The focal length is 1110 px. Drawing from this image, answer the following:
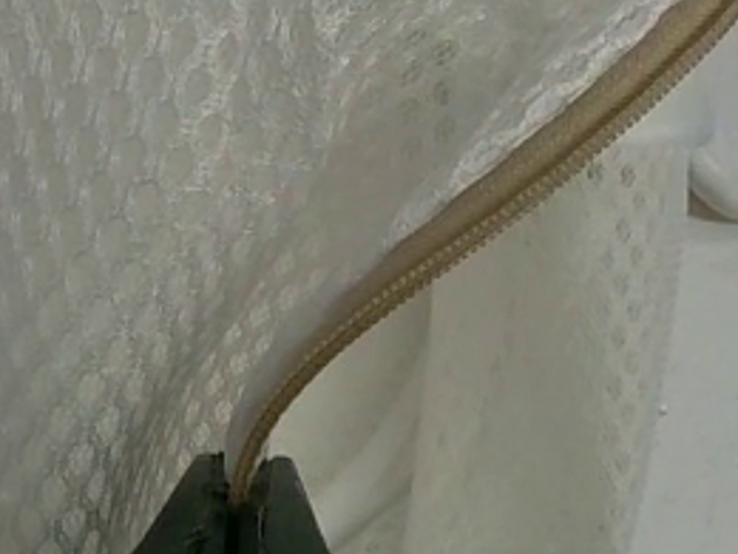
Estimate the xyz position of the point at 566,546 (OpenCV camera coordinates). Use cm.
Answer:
(3.5, 4.8, 19.8)

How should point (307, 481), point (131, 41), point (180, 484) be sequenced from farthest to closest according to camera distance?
point (307, 481) → point (131, 41) → point (180, 484)

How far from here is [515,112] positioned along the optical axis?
0.133 metres

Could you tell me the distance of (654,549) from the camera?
11.39 inches

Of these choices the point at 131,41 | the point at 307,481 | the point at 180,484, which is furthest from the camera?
the point at 307,481

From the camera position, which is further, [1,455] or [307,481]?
[307,481]

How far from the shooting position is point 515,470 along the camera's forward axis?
20.4cm

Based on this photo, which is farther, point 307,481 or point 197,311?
point 307,481

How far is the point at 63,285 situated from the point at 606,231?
0.301 ft

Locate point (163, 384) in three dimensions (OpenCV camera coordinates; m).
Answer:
(-0.027, 0.014, 0.143)

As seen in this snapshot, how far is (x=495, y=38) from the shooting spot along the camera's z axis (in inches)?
5.55

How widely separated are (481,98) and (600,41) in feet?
0.051

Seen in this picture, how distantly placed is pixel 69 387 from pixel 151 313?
0.014 metres

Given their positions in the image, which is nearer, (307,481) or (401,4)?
(401,4)

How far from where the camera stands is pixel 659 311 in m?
0.190

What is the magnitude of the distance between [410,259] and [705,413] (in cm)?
18.8

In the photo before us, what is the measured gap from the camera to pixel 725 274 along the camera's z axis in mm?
293

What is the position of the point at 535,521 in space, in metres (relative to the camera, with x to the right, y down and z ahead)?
(0.030, 0.044, 0.202)

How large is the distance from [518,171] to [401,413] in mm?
102

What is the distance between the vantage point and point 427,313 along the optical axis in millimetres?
215

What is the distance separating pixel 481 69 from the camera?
0.140 meters

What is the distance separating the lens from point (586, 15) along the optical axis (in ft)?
0.451

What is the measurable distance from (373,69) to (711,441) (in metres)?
0.190
